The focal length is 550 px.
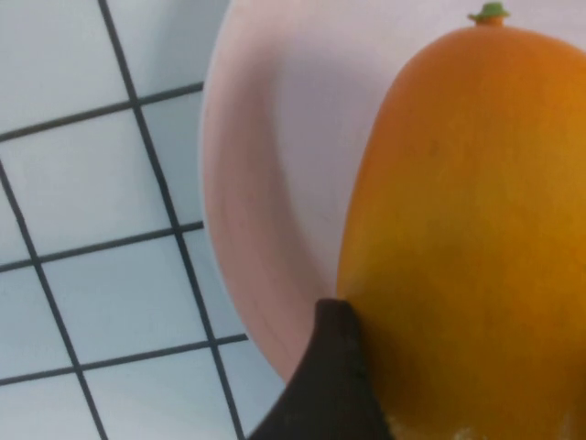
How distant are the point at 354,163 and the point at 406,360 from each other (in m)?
0.075

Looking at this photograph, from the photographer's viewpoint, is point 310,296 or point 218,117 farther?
point 310,296

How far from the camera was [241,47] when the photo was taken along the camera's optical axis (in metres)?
0.145

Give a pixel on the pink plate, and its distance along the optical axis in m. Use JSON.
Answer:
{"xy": [275, 165], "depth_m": 0.163}

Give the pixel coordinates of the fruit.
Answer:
[458,228]

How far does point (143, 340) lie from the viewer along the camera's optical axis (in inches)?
7.36

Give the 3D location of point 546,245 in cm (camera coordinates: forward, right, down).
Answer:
(8.9, 4.1, 0.3)

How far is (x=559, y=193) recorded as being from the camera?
3.52 inches

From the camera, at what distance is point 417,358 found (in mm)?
98

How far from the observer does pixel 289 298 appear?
16.7cm

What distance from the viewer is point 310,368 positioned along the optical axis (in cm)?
8.8

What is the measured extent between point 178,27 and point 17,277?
0.322ft

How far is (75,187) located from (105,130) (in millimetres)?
21

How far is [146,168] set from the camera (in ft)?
0.565

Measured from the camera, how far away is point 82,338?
189mm

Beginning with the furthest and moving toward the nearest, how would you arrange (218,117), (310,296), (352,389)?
(310,296) → (218,117) → (352,389)

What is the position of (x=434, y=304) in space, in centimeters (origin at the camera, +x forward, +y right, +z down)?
(9.6, 2.5, 1.3)

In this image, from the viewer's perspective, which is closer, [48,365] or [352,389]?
[352,389]

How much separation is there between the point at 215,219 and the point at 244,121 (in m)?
0.029
